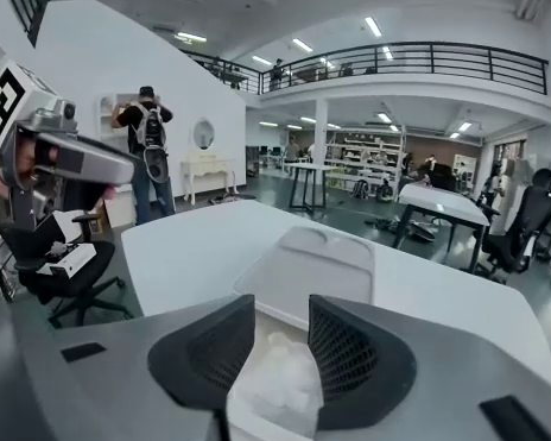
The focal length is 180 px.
How much distance lies between the spot at pixel (378, 238) and the spot at pixel (126, 256), point to point in metres? Digits only. -> 2.377
What's the depth of the spot at pixel (195, 180) in this frame in metres? Digits only. -> 3.264
If I'm looking through this camera, how far away is the spot at pixel (378, 238) in metres? Digits only. -> 2.066
What's the camera depth reading for the spot at pixel (358, 258) in metres? Digits only. -> 0.312
